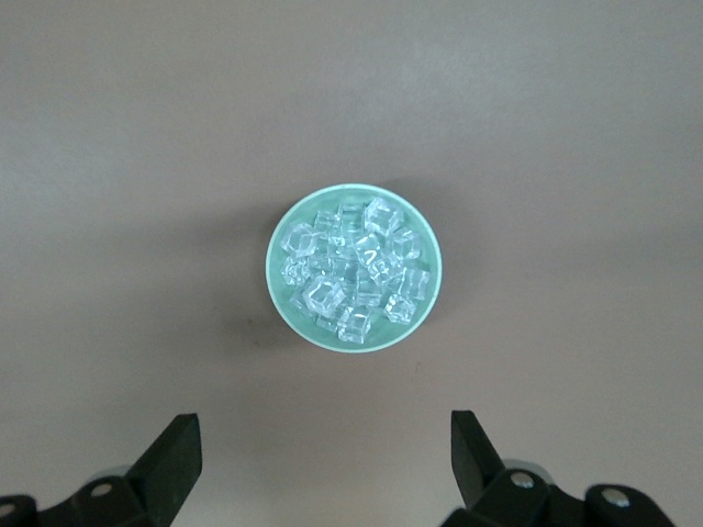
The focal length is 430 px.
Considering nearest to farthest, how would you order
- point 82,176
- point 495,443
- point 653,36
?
point 653,36 < point 82,176 < point 495,443

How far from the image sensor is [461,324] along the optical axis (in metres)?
0.390

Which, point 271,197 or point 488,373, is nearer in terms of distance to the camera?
point 271,197

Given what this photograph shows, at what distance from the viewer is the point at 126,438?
43.3cm

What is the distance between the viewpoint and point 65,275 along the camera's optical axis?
0.389 metres

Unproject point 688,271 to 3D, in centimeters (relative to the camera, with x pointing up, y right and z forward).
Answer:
(-0.6, 29.5, 37.1)

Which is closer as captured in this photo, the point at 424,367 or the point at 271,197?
the point at 271,197

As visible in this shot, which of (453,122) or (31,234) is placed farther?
(31,234)

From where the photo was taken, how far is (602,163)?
0.349 meters

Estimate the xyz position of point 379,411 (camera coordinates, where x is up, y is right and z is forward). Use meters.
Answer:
(-0.143, 0.025, 0.416)

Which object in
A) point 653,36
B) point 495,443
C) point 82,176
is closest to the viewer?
point 653,36

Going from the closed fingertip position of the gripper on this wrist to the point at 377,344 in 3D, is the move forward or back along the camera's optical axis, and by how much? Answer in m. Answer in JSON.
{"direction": "forward", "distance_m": 0.180}

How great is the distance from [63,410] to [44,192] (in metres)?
0.219

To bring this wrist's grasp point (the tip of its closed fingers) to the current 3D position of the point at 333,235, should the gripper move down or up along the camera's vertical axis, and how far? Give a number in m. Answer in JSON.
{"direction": "up", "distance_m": 0.083}

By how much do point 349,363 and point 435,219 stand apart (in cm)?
15.7

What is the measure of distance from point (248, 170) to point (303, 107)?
70 mm

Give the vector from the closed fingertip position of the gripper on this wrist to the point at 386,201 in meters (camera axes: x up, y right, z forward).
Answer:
(0.107, 0.034, 0.150)

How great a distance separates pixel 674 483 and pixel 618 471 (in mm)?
59

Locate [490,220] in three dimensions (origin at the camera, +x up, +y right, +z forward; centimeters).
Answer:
(3.9, 11.7, 36.4)

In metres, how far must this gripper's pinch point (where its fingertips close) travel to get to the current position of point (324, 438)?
0.286

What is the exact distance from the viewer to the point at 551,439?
1.373ft

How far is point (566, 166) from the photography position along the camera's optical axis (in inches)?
13.81

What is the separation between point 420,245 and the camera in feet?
1.060

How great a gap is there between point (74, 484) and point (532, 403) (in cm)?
48.4

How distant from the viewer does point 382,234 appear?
32.7cm

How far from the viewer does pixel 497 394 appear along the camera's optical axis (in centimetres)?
40.7

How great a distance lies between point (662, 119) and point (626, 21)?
3.21 inches
